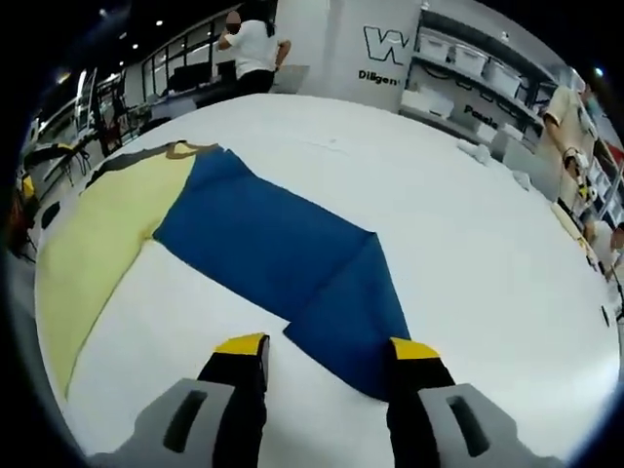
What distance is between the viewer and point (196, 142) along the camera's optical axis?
328 millimetres

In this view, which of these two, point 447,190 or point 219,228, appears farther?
point 447,190

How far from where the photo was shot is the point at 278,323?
5.03 inches

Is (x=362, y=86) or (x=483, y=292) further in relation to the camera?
(x=362, y=86)

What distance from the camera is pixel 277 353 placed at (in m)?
0.114

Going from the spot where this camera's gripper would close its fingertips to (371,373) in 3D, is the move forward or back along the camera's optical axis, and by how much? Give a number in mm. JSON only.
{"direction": "back", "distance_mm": 20}

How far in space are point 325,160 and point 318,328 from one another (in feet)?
0.797

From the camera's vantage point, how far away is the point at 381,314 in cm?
13.2

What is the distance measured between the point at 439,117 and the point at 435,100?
251 mm

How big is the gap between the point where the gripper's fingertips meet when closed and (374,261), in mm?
60

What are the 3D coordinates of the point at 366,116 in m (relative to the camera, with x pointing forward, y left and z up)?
(0.562, -0.137, 0.413)

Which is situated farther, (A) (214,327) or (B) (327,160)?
(B) (327,160)

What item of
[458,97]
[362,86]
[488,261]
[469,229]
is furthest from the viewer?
[362,86]

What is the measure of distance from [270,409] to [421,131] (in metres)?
0.775

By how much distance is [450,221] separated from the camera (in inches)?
8.93

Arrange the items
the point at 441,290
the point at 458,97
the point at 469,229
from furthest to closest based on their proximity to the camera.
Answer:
the point at 458,97, the point at 469,229, the point at 441,290

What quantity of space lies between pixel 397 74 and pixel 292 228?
2.531 m

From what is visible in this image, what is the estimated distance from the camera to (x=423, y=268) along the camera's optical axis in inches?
6.74

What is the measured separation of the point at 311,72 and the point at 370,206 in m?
2.279

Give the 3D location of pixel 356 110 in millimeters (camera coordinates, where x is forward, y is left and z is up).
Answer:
(620, -117, 480)

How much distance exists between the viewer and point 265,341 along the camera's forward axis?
0.098 meters

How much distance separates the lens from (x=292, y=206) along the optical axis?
0.205m

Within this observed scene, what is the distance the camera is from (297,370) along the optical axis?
0.108m

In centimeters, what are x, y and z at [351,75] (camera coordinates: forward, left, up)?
(181.4, -32.8, 200.2)

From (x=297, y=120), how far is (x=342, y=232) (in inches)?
15.68

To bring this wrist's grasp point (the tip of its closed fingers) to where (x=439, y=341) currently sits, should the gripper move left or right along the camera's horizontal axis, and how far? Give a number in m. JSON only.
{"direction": "right", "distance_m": 0.076}

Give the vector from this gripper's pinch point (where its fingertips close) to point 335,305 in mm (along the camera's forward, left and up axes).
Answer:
(7, 3, 14)
